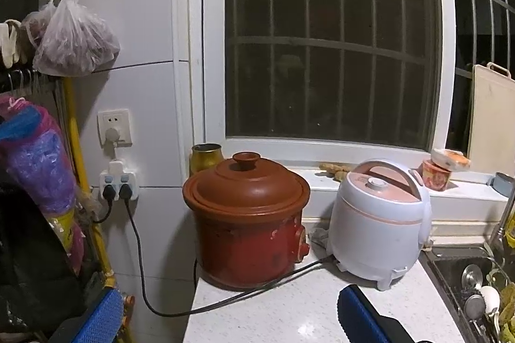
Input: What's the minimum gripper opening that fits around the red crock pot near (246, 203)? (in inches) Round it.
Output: Probably around 7 in.
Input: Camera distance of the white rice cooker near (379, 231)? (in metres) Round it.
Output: 0.46 m from the camera.
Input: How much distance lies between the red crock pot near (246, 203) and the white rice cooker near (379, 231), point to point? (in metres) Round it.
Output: Somewhere around 0.24 m.
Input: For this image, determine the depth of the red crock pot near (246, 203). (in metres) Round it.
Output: The camera is 0.46 m from the red crock pot near (246, 203).
